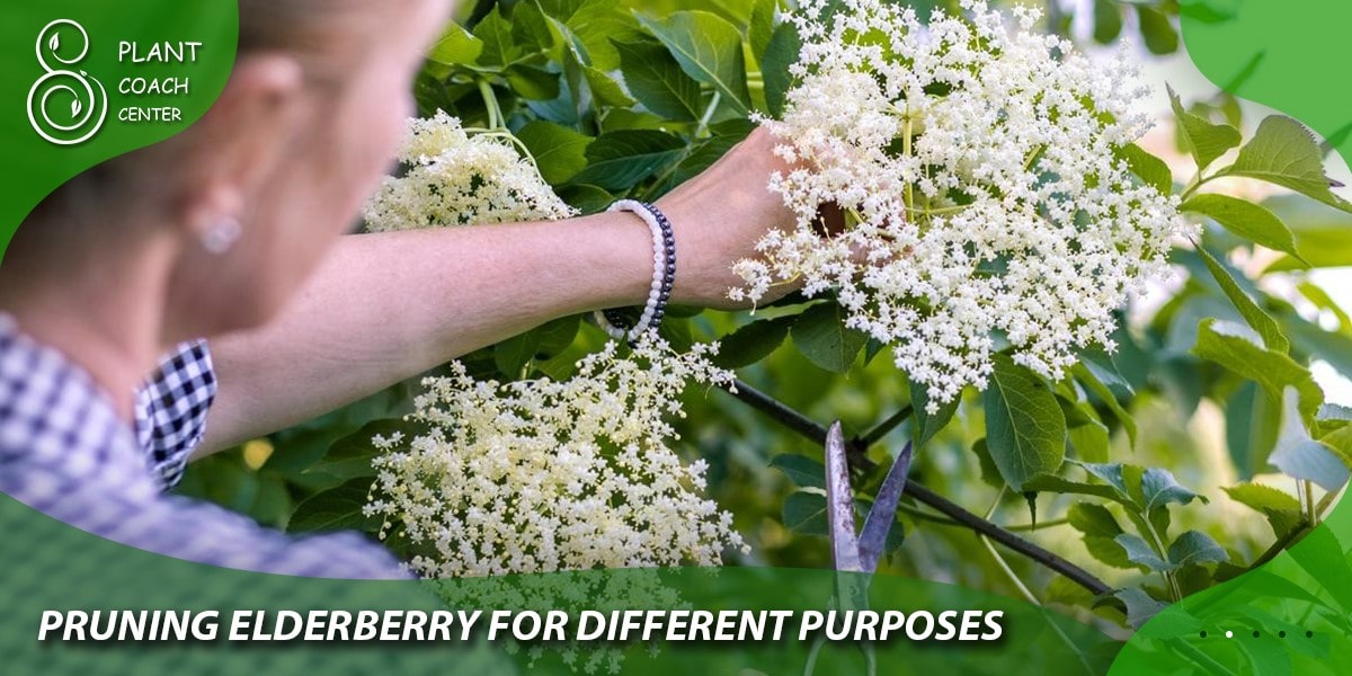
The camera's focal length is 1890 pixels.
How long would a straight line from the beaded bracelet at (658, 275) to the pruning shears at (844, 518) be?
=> Approximately 158 mm.
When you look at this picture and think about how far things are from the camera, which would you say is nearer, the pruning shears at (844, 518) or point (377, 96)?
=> It looks like point (377, 96) is nearer.
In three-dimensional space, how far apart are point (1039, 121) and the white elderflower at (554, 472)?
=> Close to 284 mm.
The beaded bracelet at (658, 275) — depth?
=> Approximately 949 mm.
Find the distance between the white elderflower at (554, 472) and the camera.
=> About 883 mm from the camera.
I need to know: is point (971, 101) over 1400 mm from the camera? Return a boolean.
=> false
